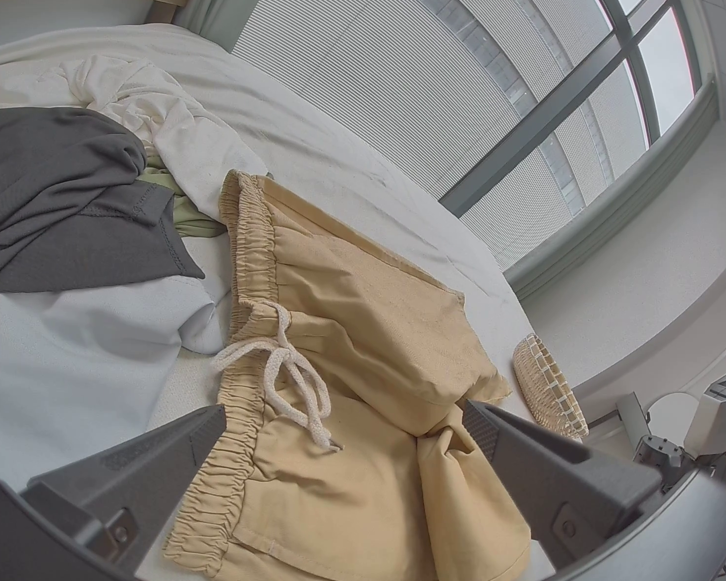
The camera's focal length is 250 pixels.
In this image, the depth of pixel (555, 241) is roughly 145 centimetres.
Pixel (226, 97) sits 37 centimetres from the camera.
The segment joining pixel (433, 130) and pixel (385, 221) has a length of 95 centimetres.
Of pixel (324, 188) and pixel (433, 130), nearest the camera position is pixel (324, 188).
